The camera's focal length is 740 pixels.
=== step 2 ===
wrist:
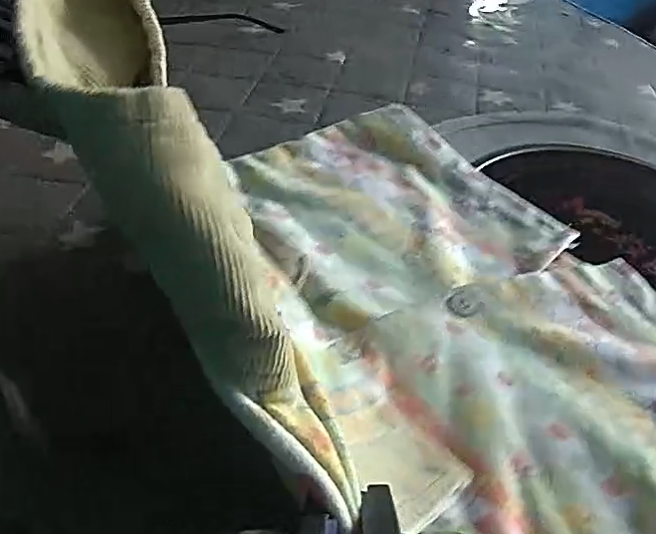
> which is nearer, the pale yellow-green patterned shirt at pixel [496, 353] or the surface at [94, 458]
The surface at [94, 458]
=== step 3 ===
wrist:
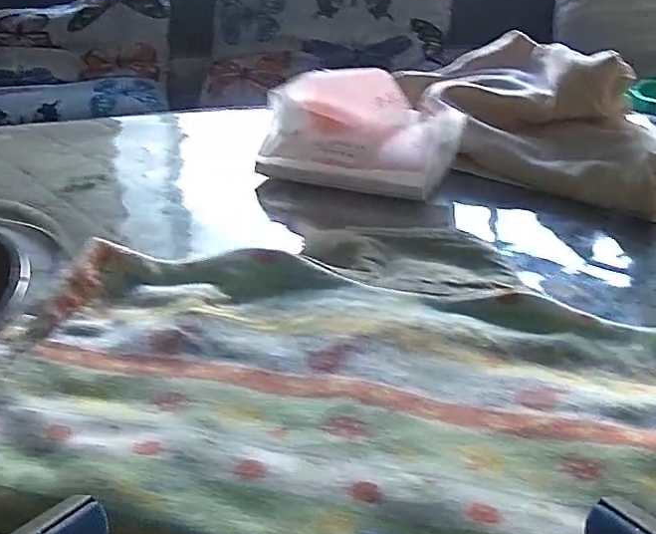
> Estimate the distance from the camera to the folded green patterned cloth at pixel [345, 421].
24.0 centimetres
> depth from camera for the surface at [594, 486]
21.2 centimetres
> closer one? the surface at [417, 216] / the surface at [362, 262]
The surface at [362, 262]
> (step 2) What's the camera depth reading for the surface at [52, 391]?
31.0 centimetres
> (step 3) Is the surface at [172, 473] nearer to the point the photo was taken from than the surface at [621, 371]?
Yes
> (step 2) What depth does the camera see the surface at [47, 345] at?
33.1 centimetres
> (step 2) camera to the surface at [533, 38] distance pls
70.3 centimetres
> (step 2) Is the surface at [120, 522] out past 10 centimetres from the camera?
Yes
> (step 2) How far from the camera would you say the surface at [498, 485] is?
28.8 centimetres
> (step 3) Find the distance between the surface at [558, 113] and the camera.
51.3 centimetres
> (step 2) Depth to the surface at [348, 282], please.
37.2 centimetres
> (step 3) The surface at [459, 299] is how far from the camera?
31.2 centimetres
